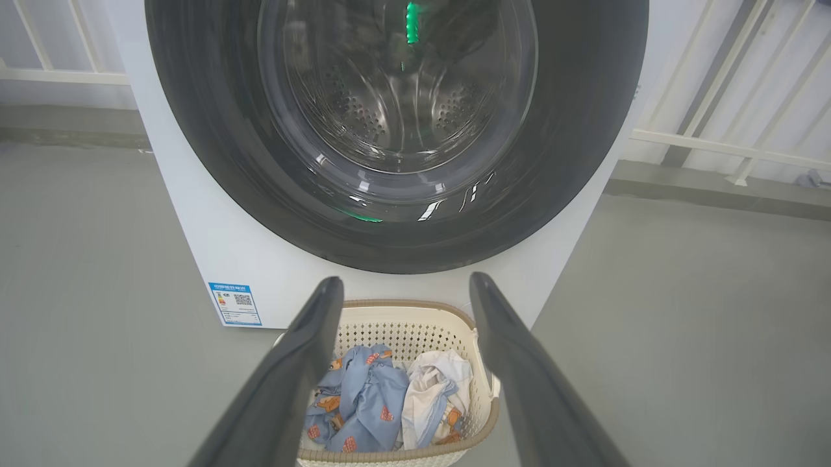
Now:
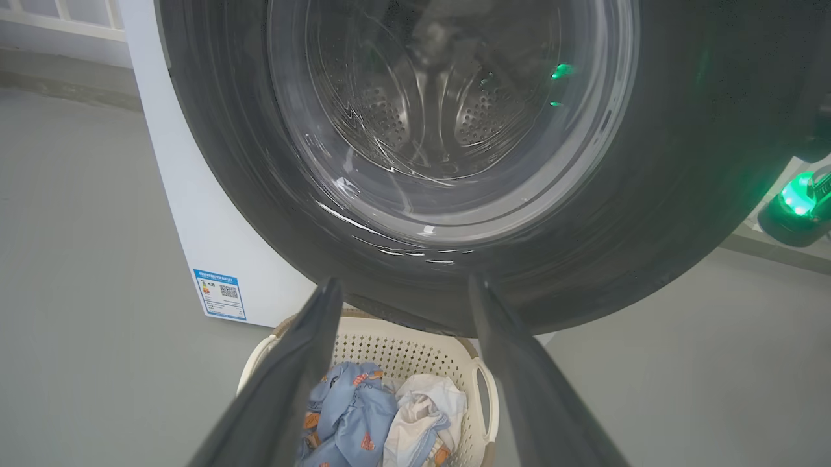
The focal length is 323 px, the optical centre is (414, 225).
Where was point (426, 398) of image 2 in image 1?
[433, 368]
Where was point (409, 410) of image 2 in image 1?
[420, 381]
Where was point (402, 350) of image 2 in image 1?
[408, 333]
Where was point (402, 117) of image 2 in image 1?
[381, 120]
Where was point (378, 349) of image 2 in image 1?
[386, 335]
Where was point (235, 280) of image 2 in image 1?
[247, 288]
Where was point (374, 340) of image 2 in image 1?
[381, 326]
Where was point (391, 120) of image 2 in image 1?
[371, 125]
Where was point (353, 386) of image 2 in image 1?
[367, 365]
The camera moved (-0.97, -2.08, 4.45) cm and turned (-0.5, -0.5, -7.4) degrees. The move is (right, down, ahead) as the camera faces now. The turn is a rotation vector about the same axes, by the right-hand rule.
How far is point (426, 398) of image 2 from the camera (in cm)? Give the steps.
Match in image 1: (433, 368)
Lens distortion: small
Corrected for the turn = (433, 368) rotated by (0.5, 0.5, 7.4) degrees = (417, 366)
Shift in y = 366 - 398 = -32 px
Pixels from centre = 366 - 225 = 141 px
Depth = (focal length * move down - pixels from centre * move ahead) / shift = (323 * (-2.08) - 141 * 4.45) / (-32) = (-671.84 - 627.45) / (-32) = -1299.29 / (-32) = 40.6 cm
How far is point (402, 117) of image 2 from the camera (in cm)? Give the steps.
Match in image 1: (381, 120)
Lens distortion: small
Corrected for the turn = (381, 120) rotated by (0.5, 0.5, 7.4) degrees = (398, 114)
Shift in x = 398 - 402 = -4 px, too small to triangulate
Depth ≈ 36.5 cm
